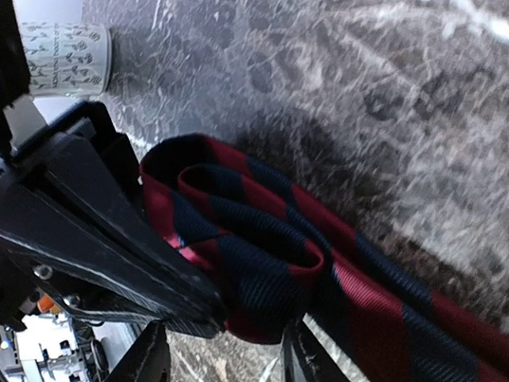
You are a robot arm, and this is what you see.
The loose roll seen at (252, 227) — how much sideways and how much up or down to line up?
[A] 0.9cm to the right and 2.5cm up
[B] 0.9cm to the right and 2.5cm down
[A]

The pale patterned roll seen at (63, 58) — how much sideways and how much up or down to line up?
[A] 16.7cm to the right and 6.5cm down
[B] 16.7cm to the right and 6.5cm up
[C] 16.7cm to the left and 6.5cm down
[D] 16.7cm to the left and 6.5cm up
[D]

Along the approach vector, what's the offset from the TCP to the pale patterned roll seen at (63, 58)?
[A] 86.9cm
[B] 46.6cm
[C] 13.4cm
[D] 25.0cm
[D]

From the fingertips, how far forward (along the gripper axis) is the loose roll seen at (252, 227)?
[A] 19.0cm
[B] 2.6cm
[C] 9.8cm
[D] 5.0cm
[B]

